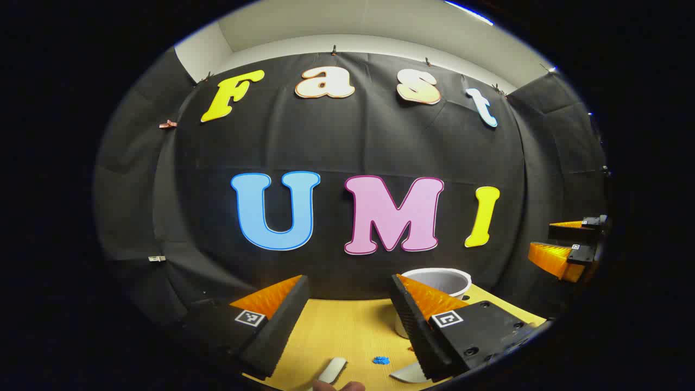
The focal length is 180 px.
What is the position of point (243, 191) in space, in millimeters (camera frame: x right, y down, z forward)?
(-374, -27, 548)

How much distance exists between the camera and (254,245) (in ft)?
1.857

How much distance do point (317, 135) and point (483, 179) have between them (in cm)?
70.8

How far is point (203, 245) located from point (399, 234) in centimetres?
81.9

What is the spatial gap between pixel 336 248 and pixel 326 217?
0.438ft

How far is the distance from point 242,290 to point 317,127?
0.848m

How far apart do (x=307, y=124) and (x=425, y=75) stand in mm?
664

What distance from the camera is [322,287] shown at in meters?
0.596

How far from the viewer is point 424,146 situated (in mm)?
588

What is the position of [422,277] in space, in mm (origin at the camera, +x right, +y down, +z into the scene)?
(249, 294, 482)

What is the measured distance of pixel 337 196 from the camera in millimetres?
577

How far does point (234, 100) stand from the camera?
1.790 feet

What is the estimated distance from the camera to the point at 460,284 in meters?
0.387

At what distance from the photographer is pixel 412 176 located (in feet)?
1.907

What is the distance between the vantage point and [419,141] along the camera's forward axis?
0.587m

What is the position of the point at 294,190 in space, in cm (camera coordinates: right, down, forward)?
(-17.7, -3.0, 56.3)

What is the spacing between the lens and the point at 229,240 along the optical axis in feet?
1.825

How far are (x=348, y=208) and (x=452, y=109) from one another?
67.6 centimetres
